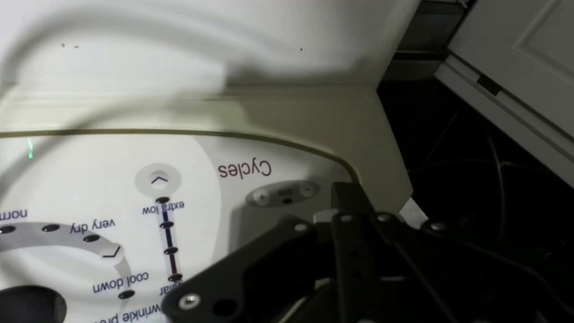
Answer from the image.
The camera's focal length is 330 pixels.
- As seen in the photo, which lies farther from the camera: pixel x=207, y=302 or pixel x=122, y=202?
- pixel x=122, y=202
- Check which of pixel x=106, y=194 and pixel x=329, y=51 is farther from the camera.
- pixel x=329, y=51
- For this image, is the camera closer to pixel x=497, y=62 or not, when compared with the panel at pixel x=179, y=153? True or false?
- false
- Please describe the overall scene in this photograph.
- A pale appliance control panel with printed labels and small dark indicators appears upside down, with shadows cast across it. A dark mechanical gripper occupies the lower right portion of the view. Beyond the appliance, there is a dark area and a white panelled surface at the upper right.
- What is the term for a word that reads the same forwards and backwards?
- A palindrome
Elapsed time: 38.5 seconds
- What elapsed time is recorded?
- 38.5 seconds
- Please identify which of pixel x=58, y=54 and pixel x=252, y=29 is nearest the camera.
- pixel x=58, y=54
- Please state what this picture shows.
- The picture shows an upside-down view of the light-coloured control panel of an appliance, with dark gripper hardware in the foreground.
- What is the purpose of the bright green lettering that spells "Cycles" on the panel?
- The lettering is reddish, not green; its purpose appears to be labelling.
